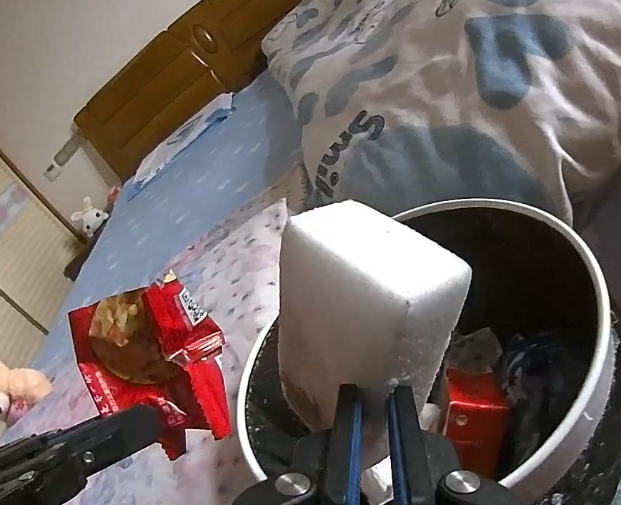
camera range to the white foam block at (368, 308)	10.3 cm
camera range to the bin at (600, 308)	14.8 cm
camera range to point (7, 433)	65.7 cm
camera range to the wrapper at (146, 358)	17.6 cm
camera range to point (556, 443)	12.2 cm
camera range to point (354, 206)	12.9 cm
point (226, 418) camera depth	17.7 cm
